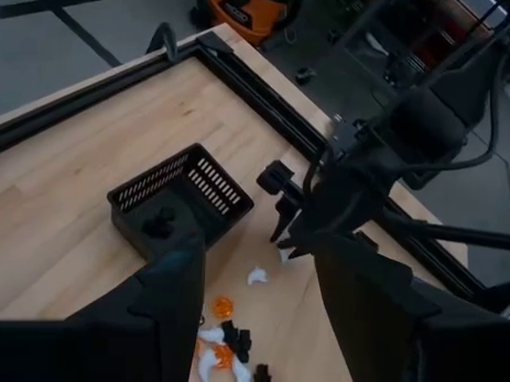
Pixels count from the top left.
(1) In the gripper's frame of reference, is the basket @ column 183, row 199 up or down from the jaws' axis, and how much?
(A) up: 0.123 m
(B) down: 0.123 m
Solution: B
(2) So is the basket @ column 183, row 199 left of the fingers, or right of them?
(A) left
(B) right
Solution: A
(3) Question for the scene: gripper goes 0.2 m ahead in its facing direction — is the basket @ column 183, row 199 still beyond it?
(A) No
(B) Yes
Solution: B
